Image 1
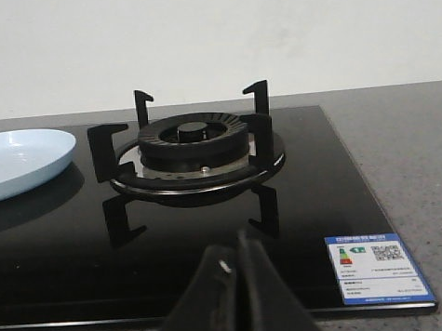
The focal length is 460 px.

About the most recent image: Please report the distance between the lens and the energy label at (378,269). ~26.5 cm.
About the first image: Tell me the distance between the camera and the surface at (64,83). ~73.0 cm.
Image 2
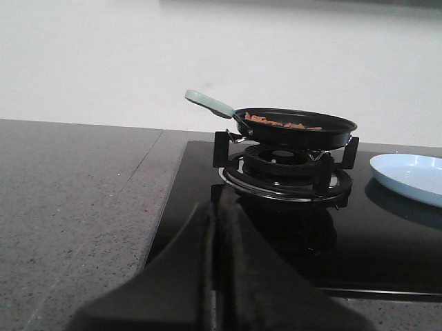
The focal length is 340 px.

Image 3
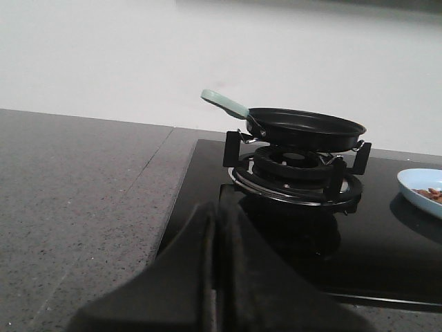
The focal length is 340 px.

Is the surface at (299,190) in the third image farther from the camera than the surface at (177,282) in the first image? Yes.
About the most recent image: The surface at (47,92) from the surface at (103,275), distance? ~58.4 cm.
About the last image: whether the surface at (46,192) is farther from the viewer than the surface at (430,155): No.
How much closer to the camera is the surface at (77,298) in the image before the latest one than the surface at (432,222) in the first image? 8.6 cm.
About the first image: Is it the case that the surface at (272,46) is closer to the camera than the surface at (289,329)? No.
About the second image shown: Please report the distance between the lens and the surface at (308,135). ~38.9 cm.
